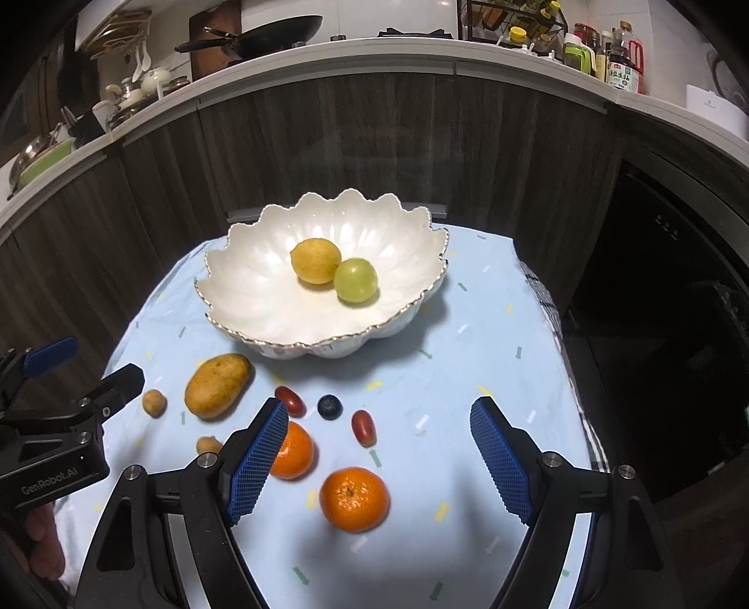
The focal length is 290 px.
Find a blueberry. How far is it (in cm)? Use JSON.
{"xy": [330, 406], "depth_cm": 23.4}
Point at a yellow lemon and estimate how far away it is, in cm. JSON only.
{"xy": [316, 260], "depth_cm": 31.4}
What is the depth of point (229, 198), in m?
0.649
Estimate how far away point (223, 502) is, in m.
0.059
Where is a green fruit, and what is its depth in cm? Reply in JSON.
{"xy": [355, 279], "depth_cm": 29.9}
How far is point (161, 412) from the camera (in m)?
0.228
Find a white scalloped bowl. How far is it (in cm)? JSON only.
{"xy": [244, 291], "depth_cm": 33.1}
